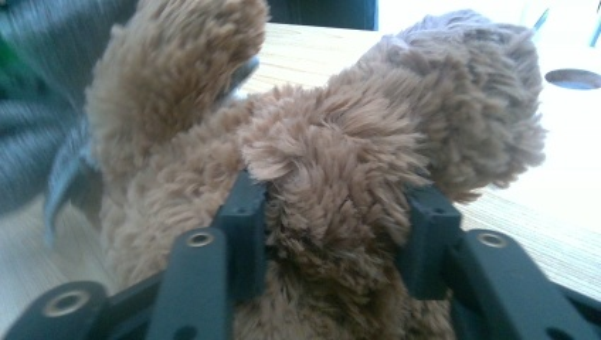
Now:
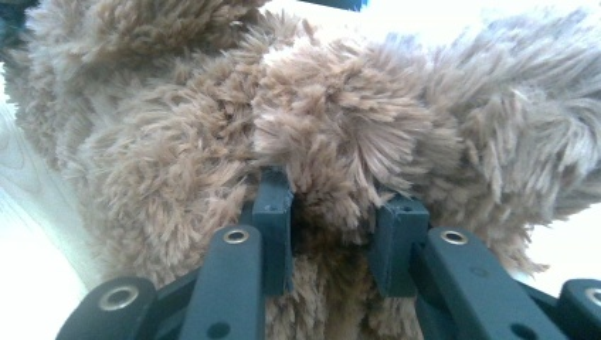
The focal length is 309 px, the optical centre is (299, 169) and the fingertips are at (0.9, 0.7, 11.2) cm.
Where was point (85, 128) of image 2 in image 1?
[121, 218]
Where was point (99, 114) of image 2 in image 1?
[131, 203]
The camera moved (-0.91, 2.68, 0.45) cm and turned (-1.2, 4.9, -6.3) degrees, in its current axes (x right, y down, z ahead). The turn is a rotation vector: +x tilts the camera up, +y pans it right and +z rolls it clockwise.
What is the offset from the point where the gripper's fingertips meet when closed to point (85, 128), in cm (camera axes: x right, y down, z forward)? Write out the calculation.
Same point in image 1: (121, 218)
Lens distortion: small
Without the rotation = (121, 218) rotated by (1.2, -4.9, 6.3) degrees = (80, 192)
Disparity in y = 192 - 128 = 64 px
Pixels from centre = 192 - 169 = 23 px
Depth = (focal length * move down - pixels from centre * move ahead) / disparity = (309 * 2.68 - 23 * 0.45) / 64 = (828.12 - 10.35) / 64 = 817.77 / 64 = 12.8 cm
Right of the camera = (x - centre x) * depth / focal length = (85 - 299) * 12.8 / 309 = -8.9 cm
Down from the camera = (y - centre y) * depth / focal length = (128 - 169) * 12.8 / 309 = -1.7 cm
Offset = (right, down, depth) - fingertips = (-8.9, -1.7, 12.8) - (0.9, 0.7, 11.2) = (-9.8, -2.4, 1.6) cm
Would the fingertips close on that exact spot? no
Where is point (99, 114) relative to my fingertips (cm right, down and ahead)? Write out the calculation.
Same point in image 1: (131, 203)
Lens distortion: small
Without the rotation = (131, 203) rotated by (1.2, -4.9, 6.3) degrees = (93, 177)
Disparity in y = 177 - 114 = 63 px
Pixels from centre = 177 - 169 = 8 px
Depth = (focal length * move down - pixels from centre * move ahead) / disparity = (309 * 2.68 - 8 * 0.45) / 63 = (828.12 - 3.6) / 63 = 824.52 / 63 = 13.1 cm
Right of the camera = (x - centre x) * depth / focal length = (99 - 299) * 13.1 / 309 = -8.5 cm
Down from the camera = (y - centre y) * depth / focal length = (114 - 169) * 13.1 / 309 = -2.3 cm
Offset = (right, down, depth) - fingertips = (-8.5, -2.3, 13.1) - (0.9, 0.7, 11.2) = (-9.4, -3.0, 1.9) cm
Would the fingertips close on that exact spot? no
